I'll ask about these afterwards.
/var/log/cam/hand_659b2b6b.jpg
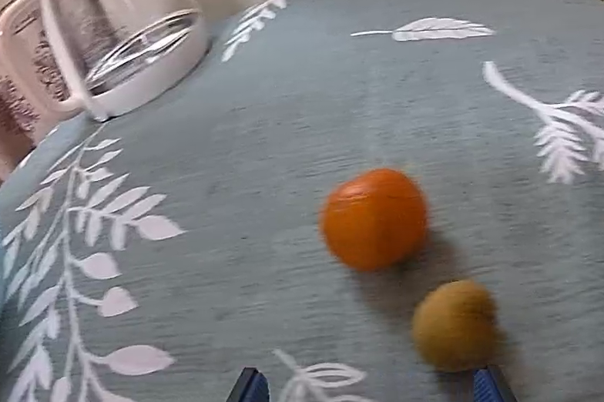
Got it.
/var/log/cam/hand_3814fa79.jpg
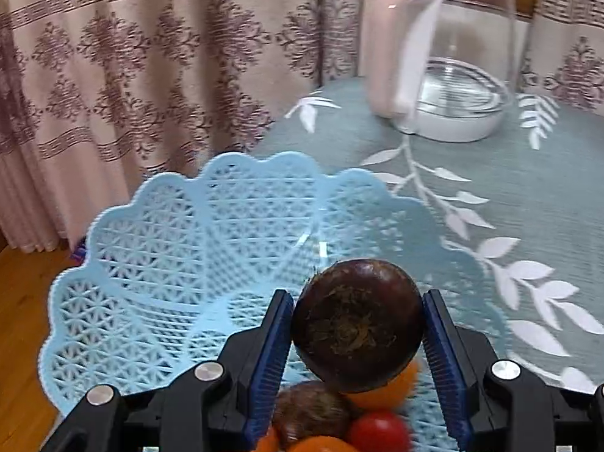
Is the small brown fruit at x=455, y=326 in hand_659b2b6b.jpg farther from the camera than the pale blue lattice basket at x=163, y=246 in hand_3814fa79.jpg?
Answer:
No.
